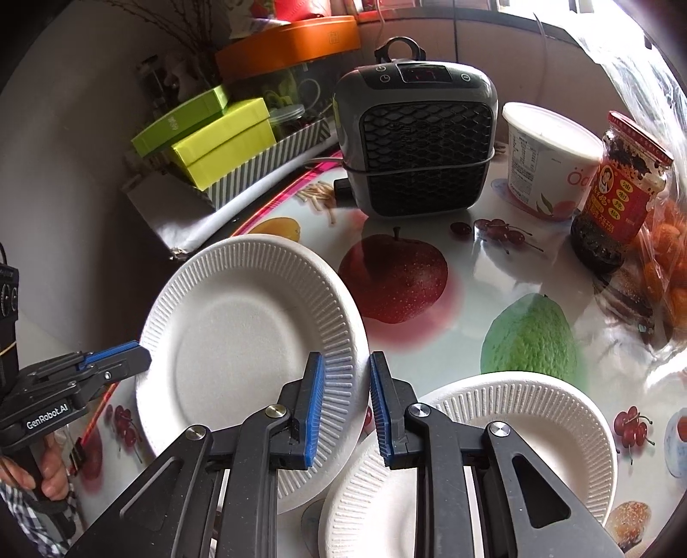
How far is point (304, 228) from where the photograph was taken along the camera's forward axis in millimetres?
243

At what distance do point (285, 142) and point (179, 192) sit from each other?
0.24 m

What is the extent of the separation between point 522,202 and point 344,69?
411mm

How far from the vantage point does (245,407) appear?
0.434 feet

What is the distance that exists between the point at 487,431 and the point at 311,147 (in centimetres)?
42.5

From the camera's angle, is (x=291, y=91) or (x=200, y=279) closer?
(x=200, y=279)

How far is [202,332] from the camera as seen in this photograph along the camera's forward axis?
0.530ft

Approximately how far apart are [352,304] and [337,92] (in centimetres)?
13.5

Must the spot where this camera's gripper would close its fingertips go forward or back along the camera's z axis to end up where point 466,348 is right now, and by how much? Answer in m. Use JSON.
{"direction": "forward", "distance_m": 0.022}

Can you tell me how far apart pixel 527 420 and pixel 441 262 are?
12.9cm

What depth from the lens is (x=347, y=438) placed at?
10.4cm

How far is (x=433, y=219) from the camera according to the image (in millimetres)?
220

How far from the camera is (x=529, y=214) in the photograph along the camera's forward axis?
205mm

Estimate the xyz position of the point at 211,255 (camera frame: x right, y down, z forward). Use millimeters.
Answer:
(-92, -26, 169)

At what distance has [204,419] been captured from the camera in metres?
0.14

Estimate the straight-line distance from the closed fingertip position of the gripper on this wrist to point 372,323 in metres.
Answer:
0.05

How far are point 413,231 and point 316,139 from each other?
0.865 feet

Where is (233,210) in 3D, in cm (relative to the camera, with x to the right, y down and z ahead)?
(-14.9, -11.1, 32.7)

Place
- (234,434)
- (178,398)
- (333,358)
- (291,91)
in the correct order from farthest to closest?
1. (291,91)
2. (178,398)
3. (333,358)
4. (234,434)

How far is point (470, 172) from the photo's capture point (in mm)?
168

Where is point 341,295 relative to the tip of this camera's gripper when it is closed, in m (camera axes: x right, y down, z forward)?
(-0.002, -0.035, 0.003)

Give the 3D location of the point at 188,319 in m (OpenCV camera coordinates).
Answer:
(-0.112, 0.020, 0.168)

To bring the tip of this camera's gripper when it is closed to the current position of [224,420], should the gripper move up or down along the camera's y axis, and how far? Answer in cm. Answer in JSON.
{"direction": "down", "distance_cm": 4.0}

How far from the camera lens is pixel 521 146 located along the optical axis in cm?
17.0

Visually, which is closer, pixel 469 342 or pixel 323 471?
pixel 323 471

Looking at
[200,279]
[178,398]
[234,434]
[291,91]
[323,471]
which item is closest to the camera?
[234,434]

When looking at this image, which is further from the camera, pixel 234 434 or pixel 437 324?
pixel 437 324
